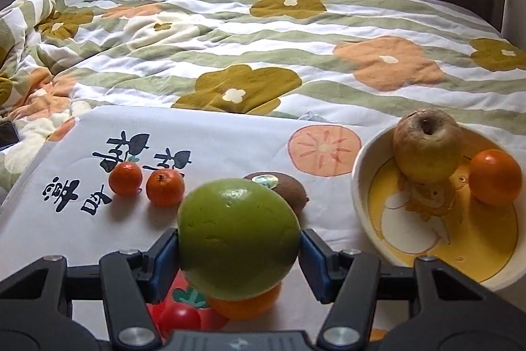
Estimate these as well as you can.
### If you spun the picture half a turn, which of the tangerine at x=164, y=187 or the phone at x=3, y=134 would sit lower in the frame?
the phone

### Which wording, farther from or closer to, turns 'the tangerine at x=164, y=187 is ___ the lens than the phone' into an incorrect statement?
farther from

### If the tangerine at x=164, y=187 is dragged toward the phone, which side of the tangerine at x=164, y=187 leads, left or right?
left

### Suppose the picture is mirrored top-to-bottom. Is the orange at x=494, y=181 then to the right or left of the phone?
right

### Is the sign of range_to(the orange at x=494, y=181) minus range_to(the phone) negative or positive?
negative

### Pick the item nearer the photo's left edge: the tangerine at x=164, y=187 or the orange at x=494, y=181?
the tangerine

